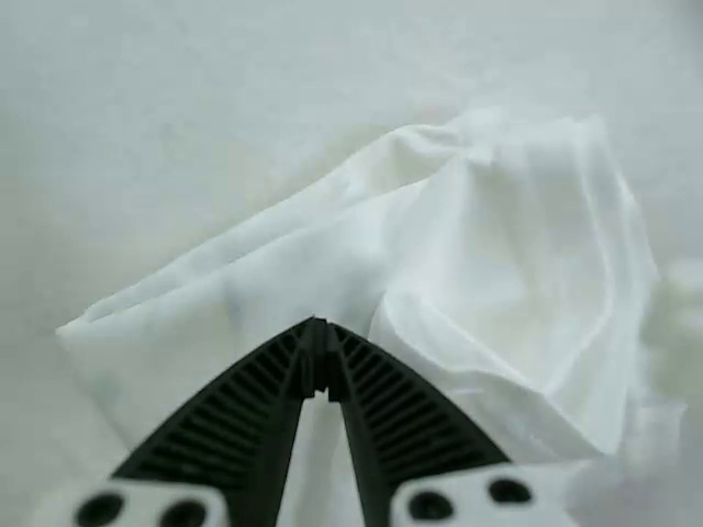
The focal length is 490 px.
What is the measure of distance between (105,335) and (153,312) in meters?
0.018

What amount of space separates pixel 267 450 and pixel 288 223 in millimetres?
83

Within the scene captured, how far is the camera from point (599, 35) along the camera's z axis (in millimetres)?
153

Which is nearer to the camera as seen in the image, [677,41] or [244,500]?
[244,500]

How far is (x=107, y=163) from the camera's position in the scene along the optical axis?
0.161 m

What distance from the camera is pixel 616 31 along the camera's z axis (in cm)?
15.2

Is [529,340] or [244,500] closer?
[244,500]

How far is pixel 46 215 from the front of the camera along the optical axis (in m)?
0.165

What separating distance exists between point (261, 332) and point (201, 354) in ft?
0.071

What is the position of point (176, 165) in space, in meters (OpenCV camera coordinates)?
(-0.057, -0.031, 0.161)

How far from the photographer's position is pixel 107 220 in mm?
165

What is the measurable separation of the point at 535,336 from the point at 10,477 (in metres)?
0.193

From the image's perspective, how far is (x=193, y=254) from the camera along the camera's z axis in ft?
0.536

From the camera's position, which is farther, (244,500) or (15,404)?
(15,404)

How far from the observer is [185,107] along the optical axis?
0.518ft

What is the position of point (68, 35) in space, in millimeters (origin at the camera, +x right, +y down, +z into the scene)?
(-88, -71, 155)

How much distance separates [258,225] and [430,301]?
2.34 inches

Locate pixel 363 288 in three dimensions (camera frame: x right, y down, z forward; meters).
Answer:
(0.004, 0.008, 0.150)

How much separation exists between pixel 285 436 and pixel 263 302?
5.9 cm

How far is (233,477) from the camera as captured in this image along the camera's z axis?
3.24 inches

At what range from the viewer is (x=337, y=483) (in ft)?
0.578
